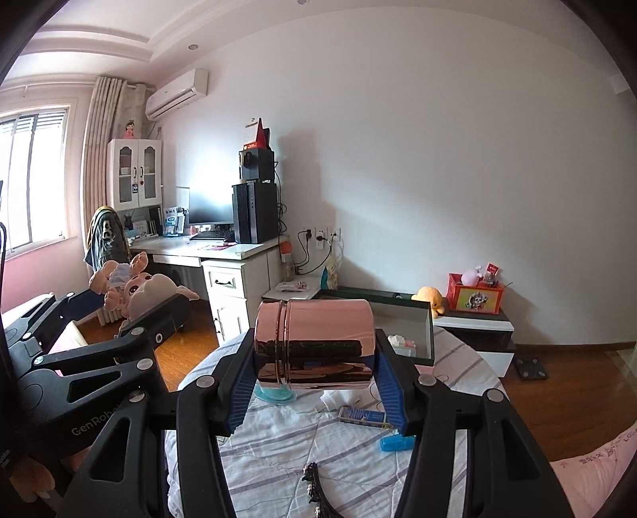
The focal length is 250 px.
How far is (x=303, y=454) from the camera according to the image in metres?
0.243

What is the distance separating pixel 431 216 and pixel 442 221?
0.234 feet

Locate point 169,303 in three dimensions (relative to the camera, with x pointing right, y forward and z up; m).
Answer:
(-0.081, 0.120, -0.017)

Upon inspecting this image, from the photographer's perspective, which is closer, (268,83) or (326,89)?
(326,89)

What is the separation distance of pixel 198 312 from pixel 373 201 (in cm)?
179.3

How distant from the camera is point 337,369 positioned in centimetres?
9.4

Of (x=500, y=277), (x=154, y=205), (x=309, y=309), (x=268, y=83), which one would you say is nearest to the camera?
(x=309, y=309)

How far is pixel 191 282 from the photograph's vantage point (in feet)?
7.382

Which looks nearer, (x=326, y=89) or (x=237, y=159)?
(x=326, y=89)

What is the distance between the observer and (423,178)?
1285 mm

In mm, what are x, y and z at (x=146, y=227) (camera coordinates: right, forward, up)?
(-1705, 2053, 467)

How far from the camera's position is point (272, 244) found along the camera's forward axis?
149.2cm

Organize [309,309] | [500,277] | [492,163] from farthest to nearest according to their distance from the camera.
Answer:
[500,277]
[492,163]
[309,309]

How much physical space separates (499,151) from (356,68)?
41.80 inches

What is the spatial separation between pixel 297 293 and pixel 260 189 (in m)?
0.647

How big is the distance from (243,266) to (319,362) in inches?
47.60

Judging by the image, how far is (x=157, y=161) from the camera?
1.927m

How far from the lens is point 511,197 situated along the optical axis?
43.20 inches

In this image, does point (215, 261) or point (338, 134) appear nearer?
point (215, 261)

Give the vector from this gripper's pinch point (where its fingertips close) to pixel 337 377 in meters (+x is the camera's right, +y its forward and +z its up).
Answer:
(0.009, -0.034, -0.007)

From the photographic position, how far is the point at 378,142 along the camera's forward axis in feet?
4.312

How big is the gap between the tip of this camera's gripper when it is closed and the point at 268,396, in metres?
0.262

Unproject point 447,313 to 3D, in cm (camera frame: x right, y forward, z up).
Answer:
(73.0, 119.4, -22.0)

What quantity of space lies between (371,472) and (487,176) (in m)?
1.573

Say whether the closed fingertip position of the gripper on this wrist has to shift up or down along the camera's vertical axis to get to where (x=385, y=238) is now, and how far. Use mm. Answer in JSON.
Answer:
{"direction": "up", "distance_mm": 247}

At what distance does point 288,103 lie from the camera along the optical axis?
1.424 metres

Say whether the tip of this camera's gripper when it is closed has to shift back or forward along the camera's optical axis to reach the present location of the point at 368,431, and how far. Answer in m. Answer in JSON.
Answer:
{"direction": "forward", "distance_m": 0.146}
